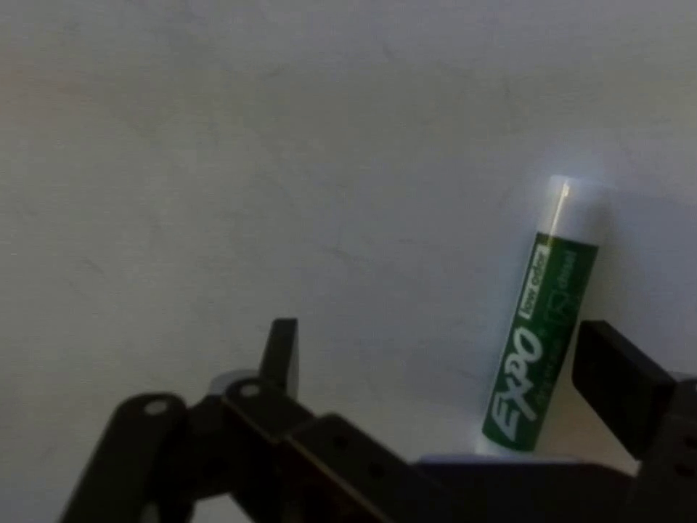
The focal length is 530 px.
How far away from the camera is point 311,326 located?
176mm

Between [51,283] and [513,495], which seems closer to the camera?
[513,495]

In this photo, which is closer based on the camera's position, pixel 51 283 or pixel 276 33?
pixel 276 33

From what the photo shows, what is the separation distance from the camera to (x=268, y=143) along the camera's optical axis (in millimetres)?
167

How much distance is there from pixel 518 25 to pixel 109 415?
0.184m

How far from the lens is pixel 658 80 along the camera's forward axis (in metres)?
0.154

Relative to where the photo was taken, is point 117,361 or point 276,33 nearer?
point 276,33

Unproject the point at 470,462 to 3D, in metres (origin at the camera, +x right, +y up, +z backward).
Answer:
(0.022, -0.037, -0.097)

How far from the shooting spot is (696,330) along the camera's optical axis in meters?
0.165

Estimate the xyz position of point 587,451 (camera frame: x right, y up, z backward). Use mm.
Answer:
(77, -62, -174)

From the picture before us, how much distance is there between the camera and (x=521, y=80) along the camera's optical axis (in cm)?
15.7

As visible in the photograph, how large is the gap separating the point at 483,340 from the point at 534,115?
0.071 m

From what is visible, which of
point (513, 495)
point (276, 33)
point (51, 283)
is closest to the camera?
point (513, 495)

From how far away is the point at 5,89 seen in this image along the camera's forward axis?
172mm

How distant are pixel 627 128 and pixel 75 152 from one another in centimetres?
17.1

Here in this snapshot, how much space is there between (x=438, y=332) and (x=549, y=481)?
0.083 meters

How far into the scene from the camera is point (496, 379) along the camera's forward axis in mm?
160

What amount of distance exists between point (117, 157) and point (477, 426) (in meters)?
0.147

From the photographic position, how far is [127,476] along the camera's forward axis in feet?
0.288

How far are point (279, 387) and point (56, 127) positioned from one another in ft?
0.390

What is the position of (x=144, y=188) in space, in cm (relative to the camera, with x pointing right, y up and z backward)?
(-6.7, 2.4, -17.3)

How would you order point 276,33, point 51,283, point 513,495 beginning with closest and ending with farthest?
point 513,495 → point 276,33 → point 51,283

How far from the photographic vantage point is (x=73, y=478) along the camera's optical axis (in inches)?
7.57
